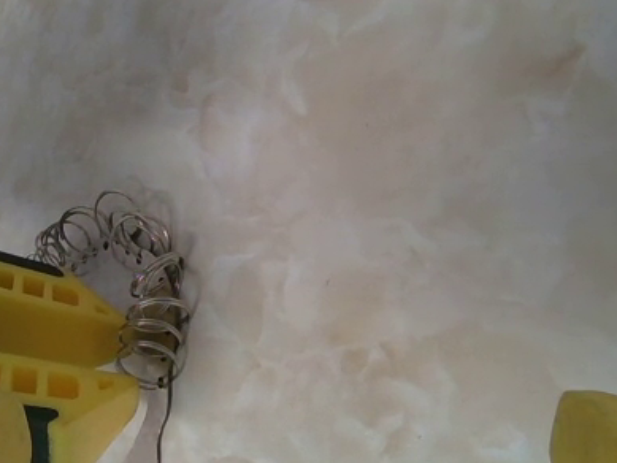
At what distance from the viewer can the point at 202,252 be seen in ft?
0.74

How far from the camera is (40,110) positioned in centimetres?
34.6

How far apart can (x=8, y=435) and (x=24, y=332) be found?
0.14 metres

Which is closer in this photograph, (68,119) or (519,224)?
(519,224)

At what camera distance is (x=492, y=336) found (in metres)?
0.15

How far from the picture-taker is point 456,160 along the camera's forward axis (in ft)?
0.52

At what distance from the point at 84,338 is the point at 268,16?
0.14m

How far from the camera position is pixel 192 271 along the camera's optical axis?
22.8 cm

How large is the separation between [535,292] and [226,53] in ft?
0.48

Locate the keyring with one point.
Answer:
(154,311)

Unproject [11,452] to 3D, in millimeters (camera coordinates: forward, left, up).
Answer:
(91, 43, -32)

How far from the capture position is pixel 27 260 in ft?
0.76

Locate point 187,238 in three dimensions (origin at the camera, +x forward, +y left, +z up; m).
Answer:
(0.233, 0.045, -0.002)

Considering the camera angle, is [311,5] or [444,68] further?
[311,5]

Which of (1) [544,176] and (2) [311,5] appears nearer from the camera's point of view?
(1) [544,176]

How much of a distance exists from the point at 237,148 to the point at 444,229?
90 mm

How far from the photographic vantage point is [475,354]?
0.15m

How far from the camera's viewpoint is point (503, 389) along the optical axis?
0.14 metres
